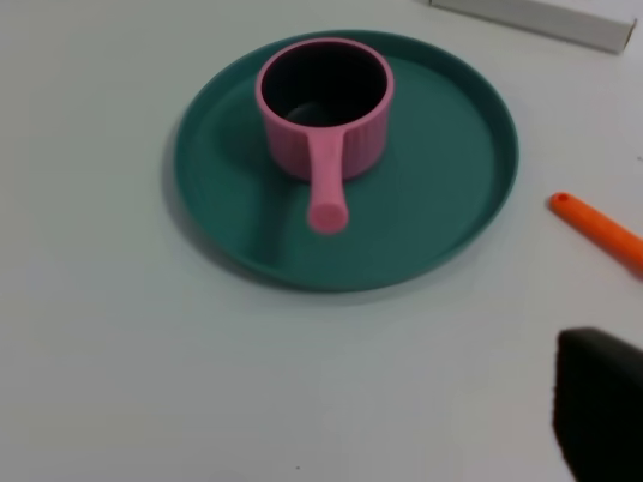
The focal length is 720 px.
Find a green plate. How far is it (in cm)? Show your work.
Pixel: (439, 187)
Endpoints: (175, 161), (517, 161)
Apparent size = 517 - 175 = 342 px
True size ≈ 22.6 cm
Distance from the camera = focal length · true size / apparent size = 720 · 22.6 / 342 = 47.6 cm
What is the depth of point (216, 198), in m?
0.486
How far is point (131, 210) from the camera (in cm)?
49.4
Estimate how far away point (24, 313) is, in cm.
44.9
